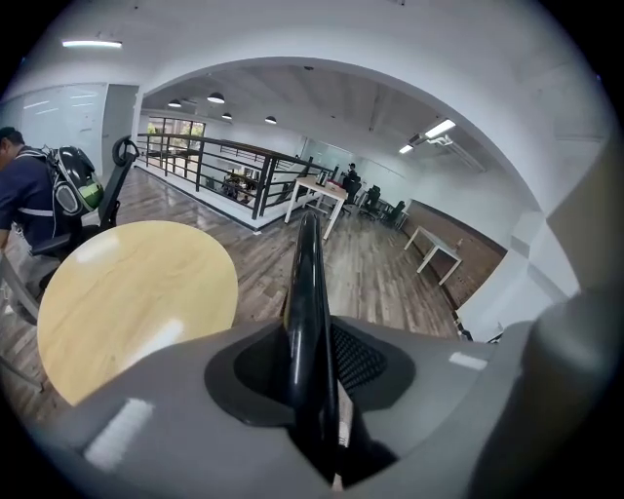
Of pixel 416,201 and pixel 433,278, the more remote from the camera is pixel 416,201.
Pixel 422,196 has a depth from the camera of 15.0ft.
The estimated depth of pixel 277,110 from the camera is 15.0ft.
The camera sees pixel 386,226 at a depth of 16.6ft.
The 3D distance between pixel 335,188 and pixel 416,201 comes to 15.2ft.
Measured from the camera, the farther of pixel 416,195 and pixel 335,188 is pixel 416,195.
